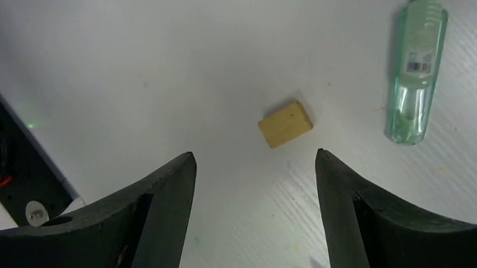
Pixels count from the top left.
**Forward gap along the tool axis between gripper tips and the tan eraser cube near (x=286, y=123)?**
approximately 2.4 in

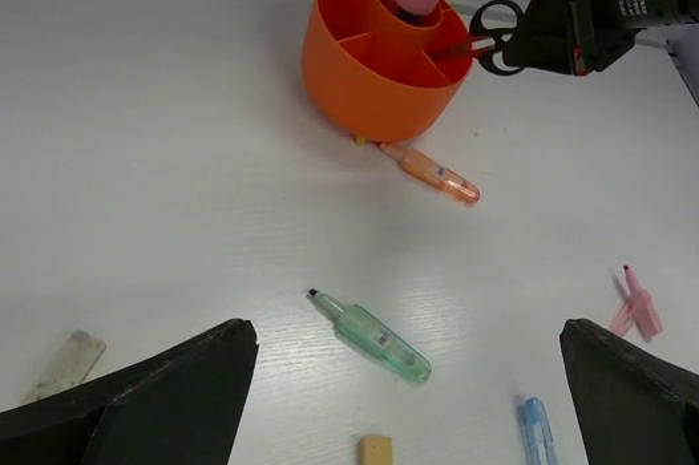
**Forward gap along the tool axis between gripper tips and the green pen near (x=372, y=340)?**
approximately 5.2 in

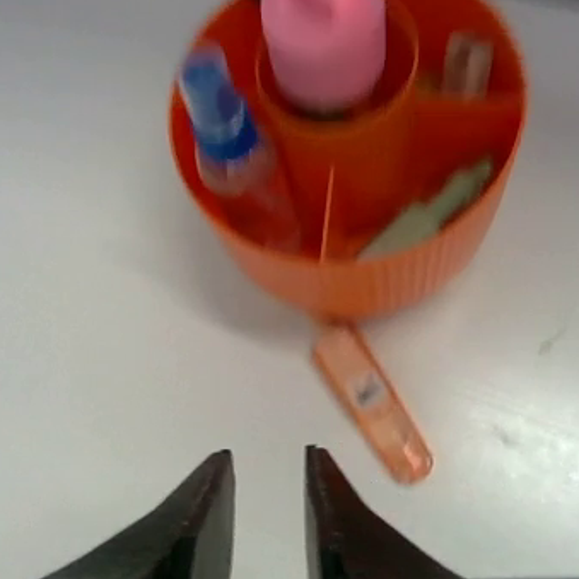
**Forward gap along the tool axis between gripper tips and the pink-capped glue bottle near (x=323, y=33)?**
approximately 5.9 in

